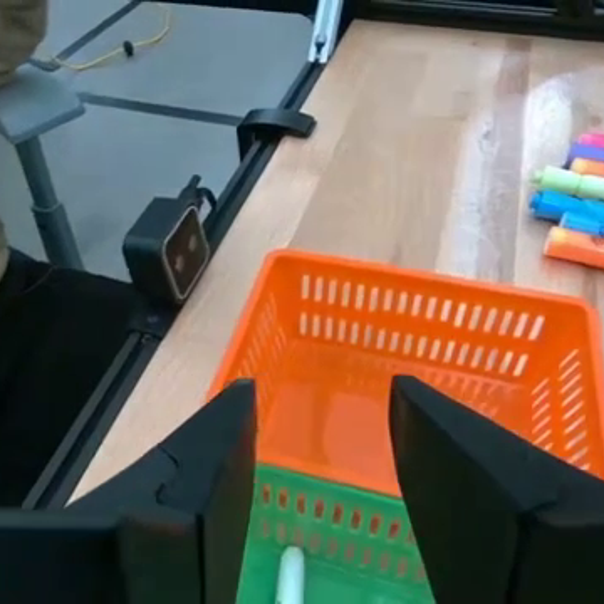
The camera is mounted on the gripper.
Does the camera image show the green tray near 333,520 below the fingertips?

Yes

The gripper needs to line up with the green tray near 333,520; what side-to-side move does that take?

Right 1.5cm

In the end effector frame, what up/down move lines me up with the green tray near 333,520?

Down 9.4cm

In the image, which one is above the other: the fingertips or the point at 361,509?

The fingertips

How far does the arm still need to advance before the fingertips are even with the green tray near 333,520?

6.9cm

